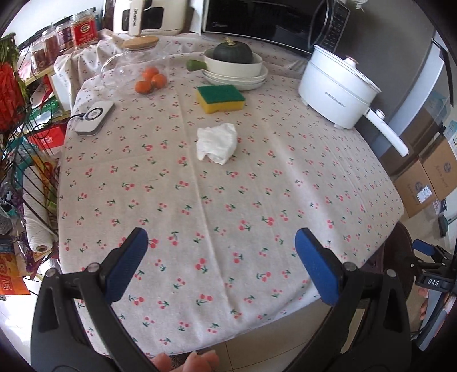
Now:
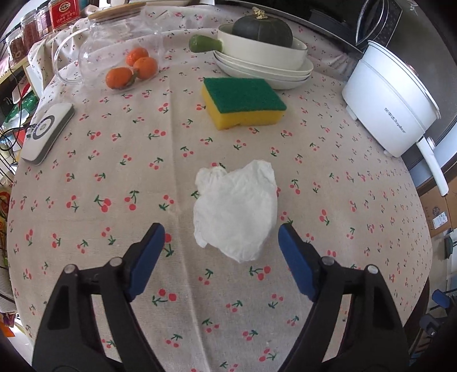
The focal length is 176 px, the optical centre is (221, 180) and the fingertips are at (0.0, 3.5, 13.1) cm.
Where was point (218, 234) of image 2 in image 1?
[207, 146]
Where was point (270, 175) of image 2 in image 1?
[232, 128]
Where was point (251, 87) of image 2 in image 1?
[224, 90]
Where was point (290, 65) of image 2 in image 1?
[249, 74]
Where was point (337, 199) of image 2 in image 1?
[280, 144]
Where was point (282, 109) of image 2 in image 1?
[242, 100]
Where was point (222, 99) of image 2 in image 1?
[208, 97]
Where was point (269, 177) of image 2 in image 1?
[232, 129]
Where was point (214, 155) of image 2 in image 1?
[205, 124]
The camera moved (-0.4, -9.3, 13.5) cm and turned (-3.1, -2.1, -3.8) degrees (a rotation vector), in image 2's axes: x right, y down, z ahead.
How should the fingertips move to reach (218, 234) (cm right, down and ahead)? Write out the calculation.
In image 1: (207, 146)
Lens distortion: small
Corrected for the turn = (207, 146) rotated by (3.1, 2.1, 3.8) degrees = (216, 135)
Disparity in y = 135 - 234 = -99 px
Pixels from centre = 135 - 180 = -45 px
Depth = (focal length * move down - pixels from centre * move ahead) / disparity = (176 * (-9.3) - (-45) * 13.5) / (-99) = (-1636.8 - (-607.5)) / (-99) = -1029.3 / (-99) = 10.4 cm
Right of the camera = (x - centre x) * depth / focal length = (218 - 221) * 10.4 / 176 = -0.2 cm
Down from the camera = (y - centre y) * depth / focal length = (234 - 180) * 10.4 / 176 = 3.2 cm
Offset = (right, down, depth) - fingertips = (-0.2, 3.2, 10.4) - (0.0, 3.5, 13.1) = (-0.2, -0.3, -2.7) cm
Between the fingers? maybe
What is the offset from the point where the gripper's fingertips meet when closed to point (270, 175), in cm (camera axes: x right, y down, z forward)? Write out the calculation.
In image 1: (232, 128)
Lens distortion: small
Corrected for the turn = (232, 128) rotated by (3.1, 2.1, 3.8) degrees = (243, 118)
Disparity in y = 118 - 175 = -57 px
Pixels from centre = 118 - 180 = -62 px
Depth = (focal length * move down - pixels from centre * move ahead) / disparity = (176 * (-9.3) - (-62) * 13.5) / (-57) = (-1636.8 - (-837)) / (-57) = -799.8 / (-57) = 14.0 cm
Right of the camera ≈ 4.1 cm
Down from the camera ≈ -0.4 cm
Offset = (right, down, depth) - fingertips = (4.1, -0.4, 14.0) - (0.0, 3.5, 13.1) = (4.1, -3.9, 0.9) cm
Between the fingers? no
